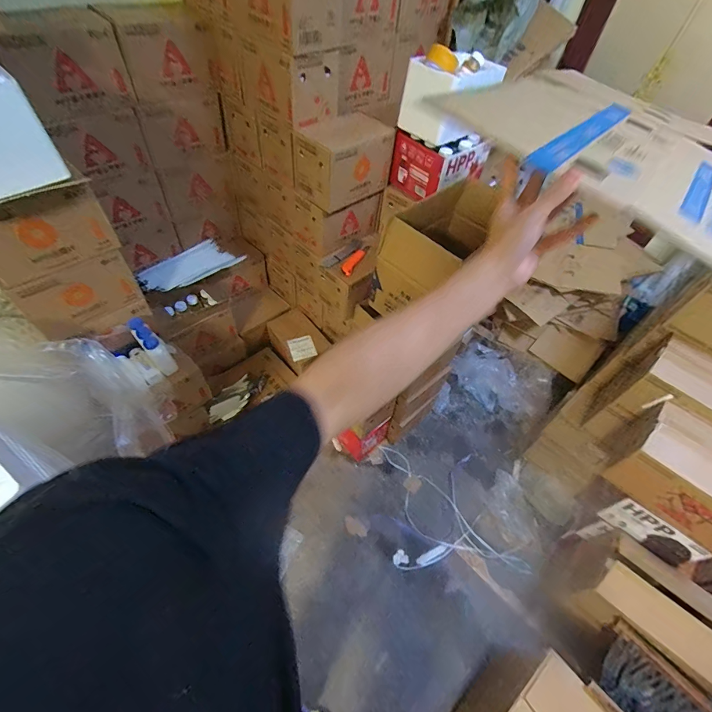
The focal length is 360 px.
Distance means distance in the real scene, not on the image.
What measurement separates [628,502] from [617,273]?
1.058m

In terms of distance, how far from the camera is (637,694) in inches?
36.08

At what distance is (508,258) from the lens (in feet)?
1.286

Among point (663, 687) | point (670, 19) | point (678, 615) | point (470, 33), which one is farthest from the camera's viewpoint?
point (670, 19)

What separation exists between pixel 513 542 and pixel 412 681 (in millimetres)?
584

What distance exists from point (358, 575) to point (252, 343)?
3.284 ft

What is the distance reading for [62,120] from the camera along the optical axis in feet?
3.305

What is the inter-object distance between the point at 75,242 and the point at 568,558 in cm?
177.2

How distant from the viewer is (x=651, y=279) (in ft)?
5.747

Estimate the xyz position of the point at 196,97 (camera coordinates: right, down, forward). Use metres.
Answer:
(-0.511, -0.829, 1.151)

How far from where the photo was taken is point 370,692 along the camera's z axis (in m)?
1.130

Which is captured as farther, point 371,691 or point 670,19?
point 670,19

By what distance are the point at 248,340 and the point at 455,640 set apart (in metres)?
1.341

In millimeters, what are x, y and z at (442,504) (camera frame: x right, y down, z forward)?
(353, 608, 1471)

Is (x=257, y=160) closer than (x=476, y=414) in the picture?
Yes

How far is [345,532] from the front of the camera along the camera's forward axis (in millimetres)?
1368

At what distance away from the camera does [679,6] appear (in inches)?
55.28

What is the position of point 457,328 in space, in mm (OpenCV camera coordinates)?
(111, -30, 394)

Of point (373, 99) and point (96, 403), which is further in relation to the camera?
point (373, 99)

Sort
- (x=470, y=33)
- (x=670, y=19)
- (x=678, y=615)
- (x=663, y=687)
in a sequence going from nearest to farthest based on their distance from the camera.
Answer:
(x=663, y=687)
(x=678, y=615)
(x=470, y=33)
(x=670, y=19)

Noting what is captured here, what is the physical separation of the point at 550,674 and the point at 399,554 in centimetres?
55.1

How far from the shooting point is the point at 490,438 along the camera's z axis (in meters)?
1.678

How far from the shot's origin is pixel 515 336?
171.0cm
